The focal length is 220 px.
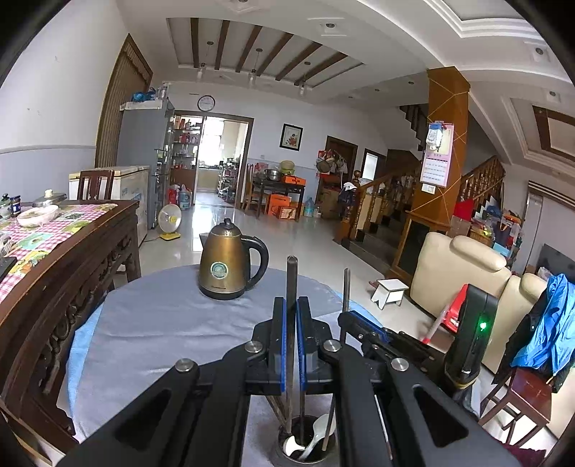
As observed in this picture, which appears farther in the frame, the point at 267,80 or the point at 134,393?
the point at 267,80

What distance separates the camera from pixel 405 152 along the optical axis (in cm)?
488.5

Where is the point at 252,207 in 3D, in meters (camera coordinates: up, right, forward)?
(0.838, -0.729, 4.636)

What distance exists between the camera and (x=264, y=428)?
0.29 metres

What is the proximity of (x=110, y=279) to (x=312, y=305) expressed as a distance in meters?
0.71

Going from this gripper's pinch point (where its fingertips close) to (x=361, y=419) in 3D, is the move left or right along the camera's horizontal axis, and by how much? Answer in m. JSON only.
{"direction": "right", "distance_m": 0.020}

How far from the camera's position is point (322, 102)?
13.693ft

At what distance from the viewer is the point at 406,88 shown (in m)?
2.64

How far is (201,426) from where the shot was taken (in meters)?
0.04

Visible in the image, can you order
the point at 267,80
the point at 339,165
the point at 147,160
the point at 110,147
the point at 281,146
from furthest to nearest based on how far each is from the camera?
the point at 339,165 > the point at 281,146 > the point at 267,80 > the point at 147,160 > the point at 110,147

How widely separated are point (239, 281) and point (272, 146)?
14.669 ft

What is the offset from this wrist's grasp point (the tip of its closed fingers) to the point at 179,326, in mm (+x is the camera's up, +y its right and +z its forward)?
(-166, -270, 351)

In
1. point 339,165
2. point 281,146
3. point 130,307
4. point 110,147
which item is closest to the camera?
point 130,307

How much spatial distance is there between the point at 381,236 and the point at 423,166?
145.5cm

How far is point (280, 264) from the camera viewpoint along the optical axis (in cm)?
241.7

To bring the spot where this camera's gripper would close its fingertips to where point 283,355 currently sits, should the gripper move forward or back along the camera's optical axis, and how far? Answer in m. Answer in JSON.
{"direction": "back", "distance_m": 0.054}

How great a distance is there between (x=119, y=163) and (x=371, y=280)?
11.443 feet

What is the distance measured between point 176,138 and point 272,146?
82.23 inches

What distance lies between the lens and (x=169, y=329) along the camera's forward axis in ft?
1.52

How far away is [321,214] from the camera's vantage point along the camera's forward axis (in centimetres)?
518.5

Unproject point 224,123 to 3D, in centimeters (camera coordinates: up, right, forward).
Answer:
(268.2, -136.4, 411.4)

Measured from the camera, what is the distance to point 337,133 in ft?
15.78

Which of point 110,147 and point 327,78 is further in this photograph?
point 327,78

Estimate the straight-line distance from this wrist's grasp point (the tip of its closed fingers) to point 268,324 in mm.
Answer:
35

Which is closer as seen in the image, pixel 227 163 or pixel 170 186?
pixel 170 186

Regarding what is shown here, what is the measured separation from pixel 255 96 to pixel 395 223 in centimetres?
376.2

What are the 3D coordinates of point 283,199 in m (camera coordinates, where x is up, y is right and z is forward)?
(0.967, -0.074, 4.469)
